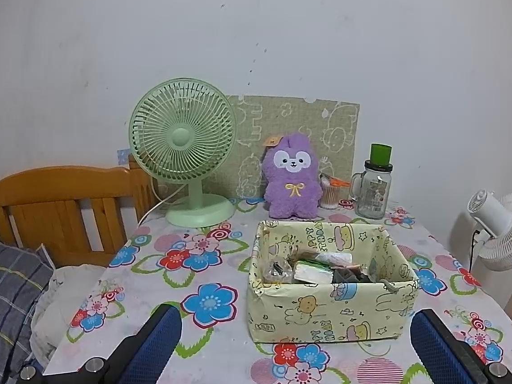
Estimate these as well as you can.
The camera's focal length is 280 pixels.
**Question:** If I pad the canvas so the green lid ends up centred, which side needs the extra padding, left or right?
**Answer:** Right

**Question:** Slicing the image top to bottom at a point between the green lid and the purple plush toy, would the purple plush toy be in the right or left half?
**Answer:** Left

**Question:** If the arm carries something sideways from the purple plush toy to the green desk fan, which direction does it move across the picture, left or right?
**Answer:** Left

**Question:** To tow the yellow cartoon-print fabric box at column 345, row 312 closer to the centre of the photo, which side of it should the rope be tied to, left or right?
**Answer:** Left

